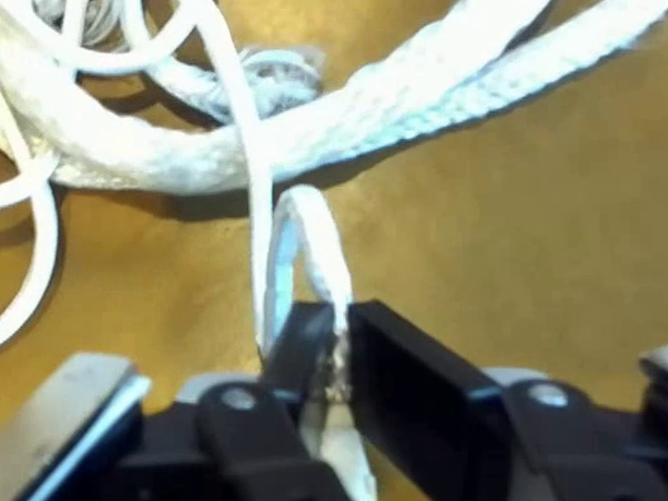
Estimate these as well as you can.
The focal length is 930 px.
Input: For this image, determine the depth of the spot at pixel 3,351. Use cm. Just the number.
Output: 27.6
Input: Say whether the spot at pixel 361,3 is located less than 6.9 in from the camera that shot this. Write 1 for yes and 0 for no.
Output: 0
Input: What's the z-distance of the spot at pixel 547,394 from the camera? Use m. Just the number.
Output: 0.132
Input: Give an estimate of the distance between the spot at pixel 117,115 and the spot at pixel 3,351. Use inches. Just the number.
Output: 3.2
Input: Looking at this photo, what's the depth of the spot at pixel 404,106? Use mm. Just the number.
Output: 267
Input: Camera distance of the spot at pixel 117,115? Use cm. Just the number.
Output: 26.5
